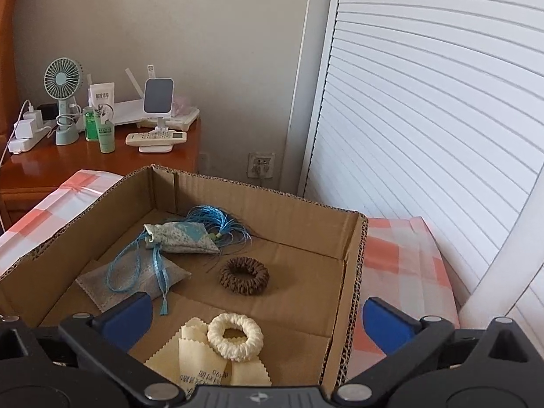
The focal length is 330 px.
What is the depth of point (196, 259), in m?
0.329
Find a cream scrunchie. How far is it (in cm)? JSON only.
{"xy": [232, 351], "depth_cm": 21.9}
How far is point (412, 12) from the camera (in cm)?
41.7
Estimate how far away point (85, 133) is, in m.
0.729
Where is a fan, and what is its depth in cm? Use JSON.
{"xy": [63, 73], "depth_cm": 60.6}
